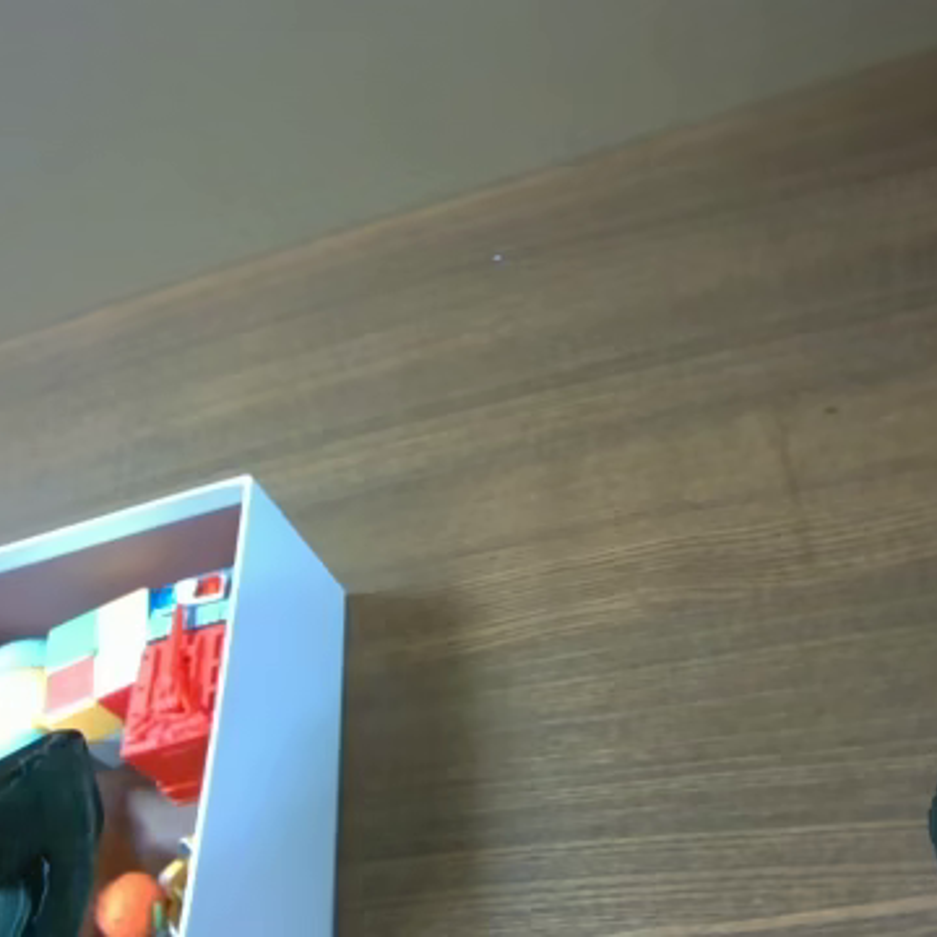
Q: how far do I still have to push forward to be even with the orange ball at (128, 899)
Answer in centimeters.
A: Approx. 13.1 cm
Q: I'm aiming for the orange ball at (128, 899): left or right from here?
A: Left
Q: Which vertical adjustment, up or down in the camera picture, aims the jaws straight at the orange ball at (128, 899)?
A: Down
